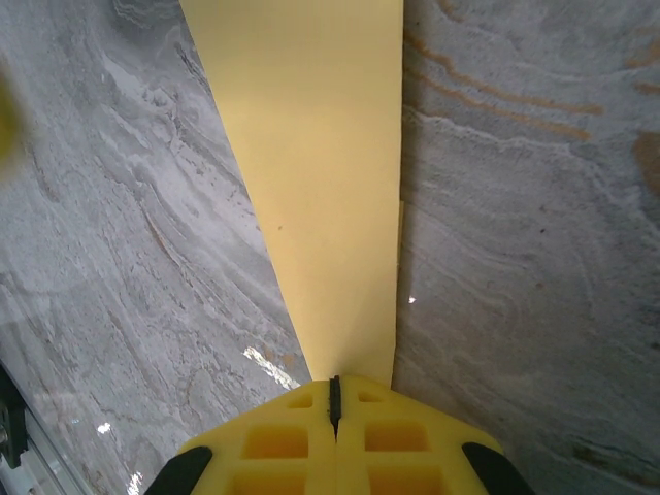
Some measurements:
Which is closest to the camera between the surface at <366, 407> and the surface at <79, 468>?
the surface at <366, 407>
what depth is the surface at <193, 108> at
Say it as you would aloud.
four inches
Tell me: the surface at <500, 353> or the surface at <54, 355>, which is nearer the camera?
the surface at <500, 353>
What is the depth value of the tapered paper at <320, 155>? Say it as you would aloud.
three inches
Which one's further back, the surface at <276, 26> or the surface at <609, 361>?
the surface at <276, 26>
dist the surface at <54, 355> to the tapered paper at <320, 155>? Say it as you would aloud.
nine inches
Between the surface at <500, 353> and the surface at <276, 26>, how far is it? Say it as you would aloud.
three inches
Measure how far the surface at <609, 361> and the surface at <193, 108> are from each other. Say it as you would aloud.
four inches
